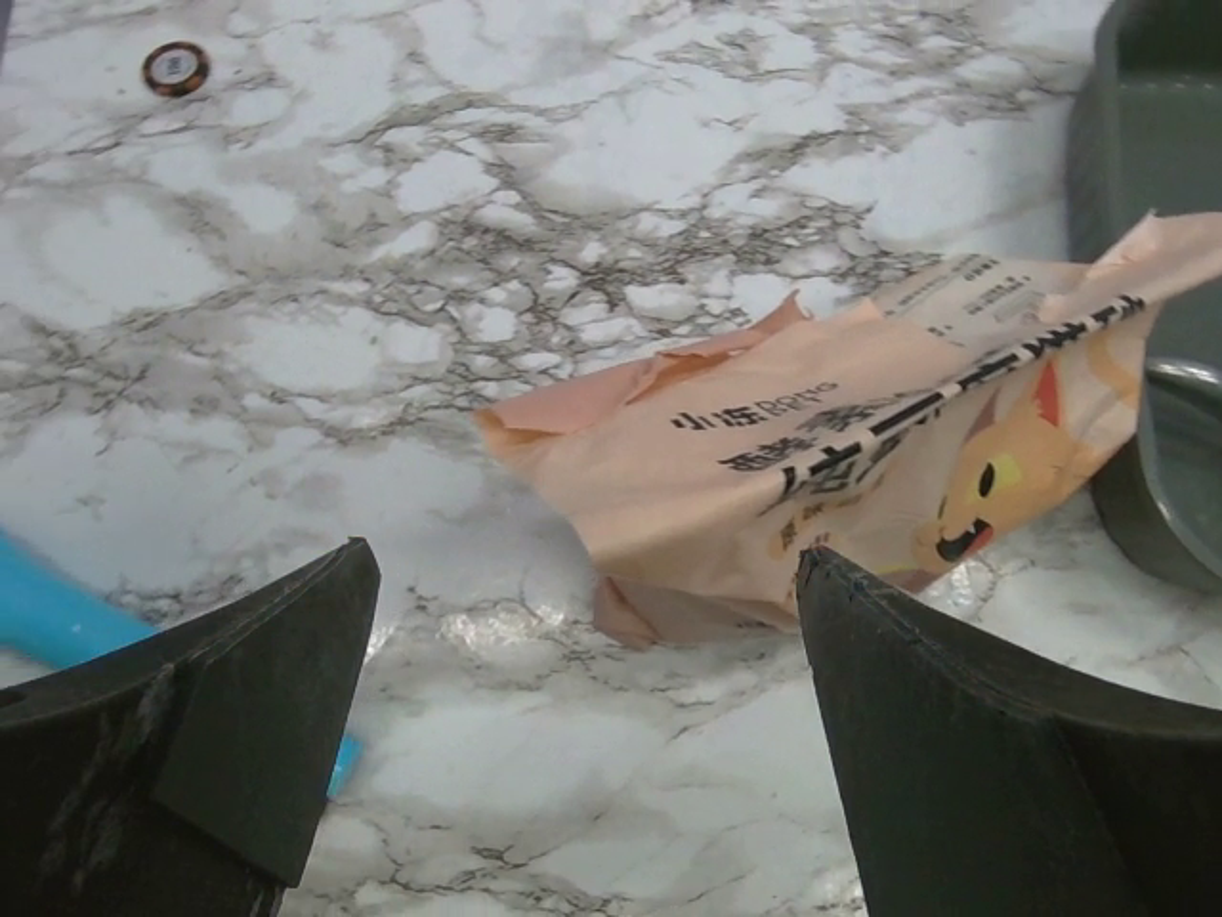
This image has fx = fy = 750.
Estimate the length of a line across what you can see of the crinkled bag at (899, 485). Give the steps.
True size ≈ 11.3 cm
Opposite edges: (847, 309), (929, 584)
Apparent size = √((929 - 847)² + (584 - 309)²) = 287 px
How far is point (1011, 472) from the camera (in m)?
0.27
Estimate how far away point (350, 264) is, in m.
0.41
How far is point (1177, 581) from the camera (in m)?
0.34
